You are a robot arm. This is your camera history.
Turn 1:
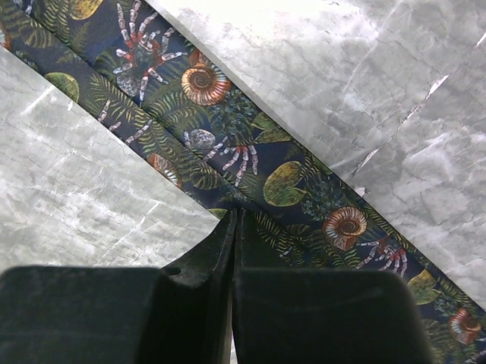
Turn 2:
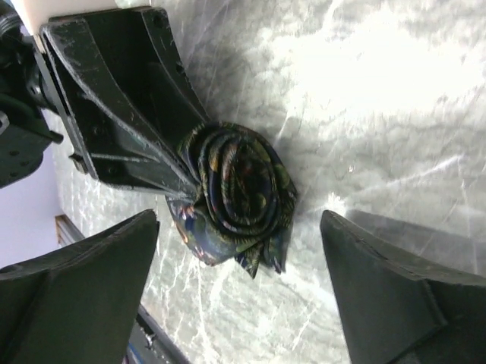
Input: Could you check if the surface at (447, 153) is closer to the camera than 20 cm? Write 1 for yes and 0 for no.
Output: 1
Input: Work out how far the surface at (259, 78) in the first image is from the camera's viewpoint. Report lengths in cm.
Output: 12.9 cm.
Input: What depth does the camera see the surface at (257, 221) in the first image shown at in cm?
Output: 14.6 cm.
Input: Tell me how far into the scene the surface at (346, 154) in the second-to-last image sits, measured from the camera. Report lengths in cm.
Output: 13.8 cm.
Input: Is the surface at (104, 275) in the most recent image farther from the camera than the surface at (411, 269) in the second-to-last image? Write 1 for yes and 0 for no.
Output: 0
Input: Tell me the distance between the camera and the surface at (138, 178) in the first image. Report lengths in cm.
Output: 14.8 cm.
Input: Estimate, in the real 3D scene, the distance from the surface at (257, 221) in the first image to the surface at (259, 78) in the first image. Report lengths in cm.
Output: 6.6 cm.
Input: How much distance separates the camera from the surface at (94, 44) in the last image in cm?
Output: 16.3 cm.
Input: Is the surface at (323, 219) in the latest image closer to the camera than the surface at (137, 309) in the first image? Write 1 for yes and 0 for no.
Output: 0
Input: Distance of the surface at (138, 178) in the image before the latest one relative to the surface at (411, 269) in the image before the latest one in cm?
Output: 14.4 cm.
